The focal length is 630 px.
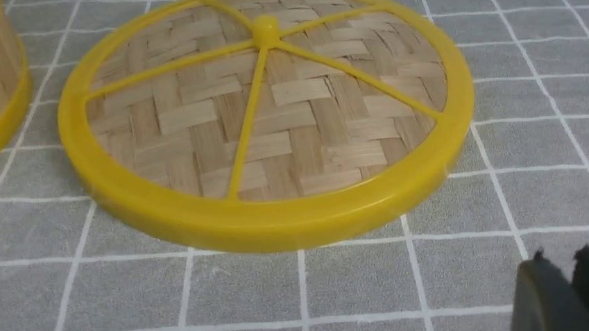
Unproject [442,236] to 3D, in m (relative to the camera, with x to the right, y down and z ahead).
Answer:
(0.066, 0.032, 0.278)

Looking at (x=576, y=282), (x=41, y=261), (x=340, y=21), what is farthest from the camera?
(x=340, y=21)

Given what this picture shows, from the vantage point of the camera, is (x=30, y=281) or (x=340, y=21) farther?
(x=340, y=21)

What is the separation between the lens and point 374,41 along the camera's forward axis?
0.346 m

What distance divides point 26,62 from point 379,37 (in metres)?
0.207

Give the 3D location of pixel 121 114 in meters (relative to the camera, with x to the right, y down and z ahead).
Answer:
(-0.087, -0.025, 0.320)

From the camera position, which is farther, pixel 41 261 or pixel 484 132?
pixel 484 132

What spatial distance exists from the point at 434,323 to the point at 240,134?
12.2 centimetres

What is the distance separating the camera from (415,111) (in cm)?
31.1

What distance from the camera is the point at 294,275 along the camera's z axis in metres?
0.267

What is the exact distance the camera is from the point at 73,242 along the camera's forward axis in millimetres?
287

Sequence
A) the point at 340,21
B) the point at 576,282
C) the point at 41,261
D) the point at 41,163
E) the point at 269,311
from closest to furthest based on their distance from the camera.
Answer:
the point at 576,282, the point at 269,311, the point at 41,261, the point at 41,163, the point at 340,21

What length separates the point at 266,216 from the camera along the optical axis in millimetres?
270

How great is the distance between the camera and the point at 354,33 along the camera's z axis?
0.351m

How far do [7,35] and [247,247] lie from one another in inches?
7.38

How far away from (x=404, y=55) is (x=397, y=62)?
1.2 centimetres

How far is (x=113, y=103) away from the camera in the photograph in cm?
32.7

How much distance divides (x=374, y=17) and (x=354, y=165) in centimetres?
13.1

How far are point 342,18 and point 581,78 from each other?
0.471ft

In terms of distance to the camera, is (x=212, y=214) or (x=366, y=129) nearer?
(x=212, y=214)

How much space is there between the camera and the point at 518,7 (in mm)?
425

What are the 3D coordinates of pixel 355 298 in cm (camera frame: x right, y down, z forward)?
(2.5, 5.4, 25.6)

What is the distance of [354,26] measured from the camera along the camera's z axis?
35.8cm
